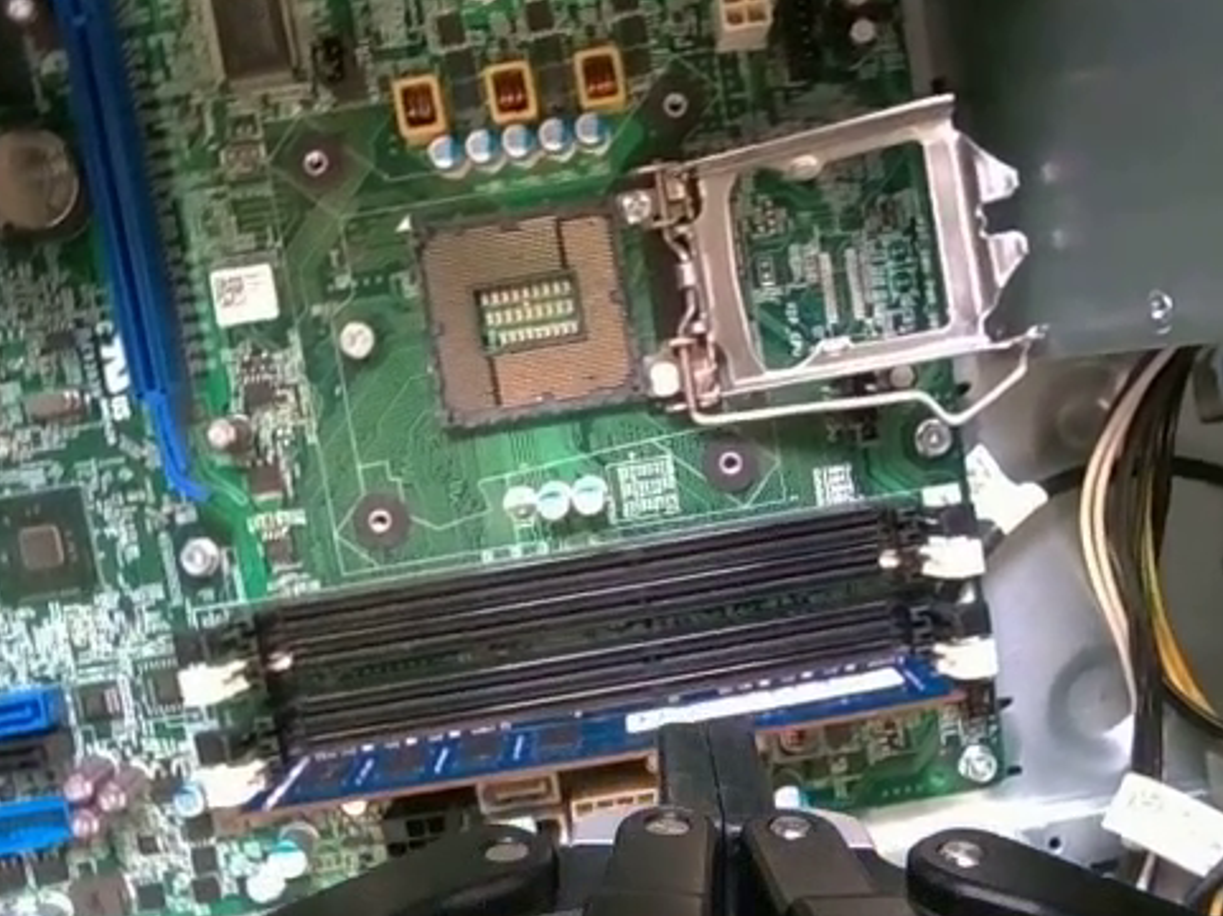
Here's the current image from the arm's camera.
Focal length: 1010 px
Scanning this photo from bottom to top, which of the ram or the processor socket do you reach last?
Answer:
the processor socket
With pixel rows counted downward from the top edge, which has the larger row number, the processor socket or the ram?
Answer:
the ram
